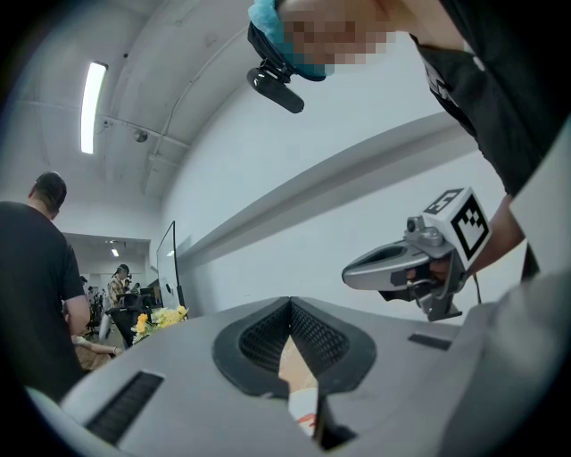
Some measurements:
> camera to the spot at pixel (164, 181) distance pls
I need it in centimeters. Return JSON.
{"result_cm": 204.8}
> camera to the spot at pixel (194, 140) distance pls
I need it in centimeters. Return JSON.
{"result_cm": 150.0}
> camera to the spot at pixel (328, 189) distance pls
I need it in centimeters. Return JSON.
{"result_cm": 63.4}
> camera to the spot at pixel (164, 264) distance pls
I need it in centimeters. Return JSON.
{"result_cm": 118.1}
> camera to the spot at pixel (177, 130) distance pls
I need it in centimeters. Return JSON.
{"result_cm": 133.1}
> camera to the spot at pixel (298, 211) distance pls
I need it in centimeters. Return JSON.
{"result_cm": 71.7}
